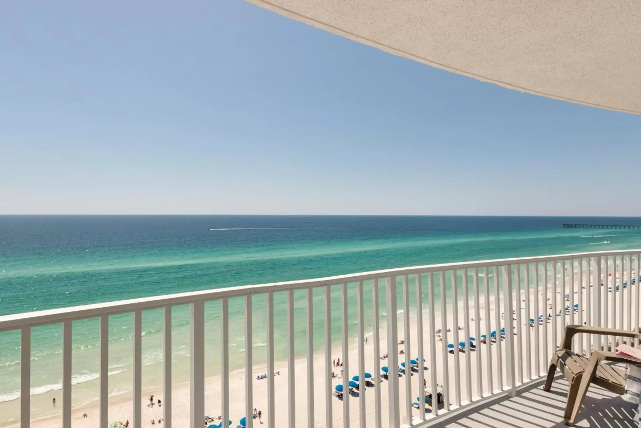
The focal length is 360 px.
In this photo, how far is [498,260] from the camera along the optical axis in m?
2.58

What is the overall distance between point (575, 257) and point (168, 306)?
2968 mm

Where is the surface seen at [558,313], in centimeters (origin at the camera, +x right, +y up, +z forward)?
(527, -222, 849)

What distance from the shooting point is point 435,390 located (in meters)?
2.17

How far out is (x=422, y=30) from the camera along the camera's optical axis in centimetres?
185

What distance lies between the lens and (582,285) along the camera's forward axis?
10.2ft

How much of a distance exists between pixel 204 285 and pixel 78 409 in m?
11.8

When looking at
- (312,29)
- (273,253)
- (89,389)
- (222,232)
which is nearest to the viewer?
(89,389)

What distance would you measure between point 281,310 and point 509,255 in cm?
1945

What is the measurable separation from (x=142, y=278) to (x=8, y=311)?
5581mm

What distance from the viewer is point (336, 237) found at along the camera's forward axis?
3893 cm

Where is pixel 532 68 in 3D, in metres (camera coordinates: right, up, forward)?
(1.33, 0.91, 2.38)

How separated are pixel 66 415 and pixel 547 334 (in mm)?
3197

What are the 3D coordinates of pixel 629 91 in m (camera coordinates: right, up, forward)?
(2.27, 0.90, 2.84)

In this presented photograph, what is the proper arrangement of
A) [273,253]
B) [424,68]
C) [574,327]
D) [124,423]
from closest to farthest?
[574,327] → [124,423] → [424,68] → [273,253]

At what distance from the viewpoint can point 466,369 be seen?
2547mm

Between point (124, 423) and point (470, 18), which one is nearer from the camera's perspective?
point (470, 18)

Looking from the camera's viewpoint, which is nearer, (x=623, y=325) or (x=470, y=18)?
(x=470, y=18)

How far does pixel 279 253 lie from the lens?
26814 mm

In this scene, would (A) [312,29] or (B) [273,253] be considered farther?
(B) [273,253]

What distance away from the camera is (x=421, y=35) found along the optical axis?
1906mm

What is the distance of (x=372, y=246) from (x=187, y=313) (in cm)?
2115

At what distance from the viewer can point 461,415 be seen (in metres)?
2.35
